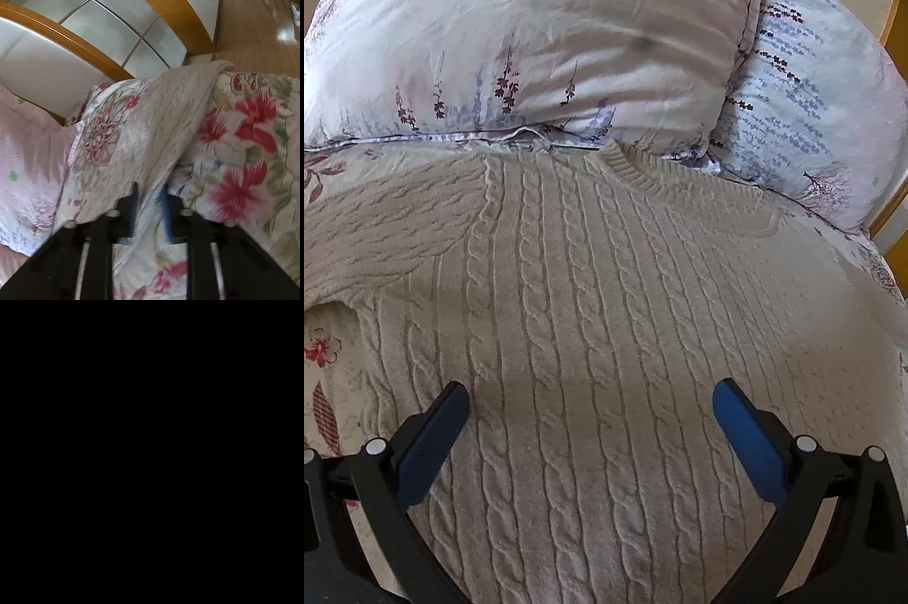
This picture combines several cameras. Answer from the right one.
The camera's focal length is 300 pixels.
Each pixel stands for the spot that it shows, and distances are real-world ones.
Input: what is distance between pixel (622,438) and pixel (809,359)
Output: 16.4cm
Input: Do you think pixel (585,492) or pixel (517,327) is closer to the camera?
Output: Pixel (585,492)
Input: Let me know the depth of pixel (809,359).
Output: 18.4cm
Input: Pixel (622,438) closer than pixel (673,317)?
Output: Yes
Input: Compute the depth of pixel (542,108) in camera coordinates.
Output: 22.2cm
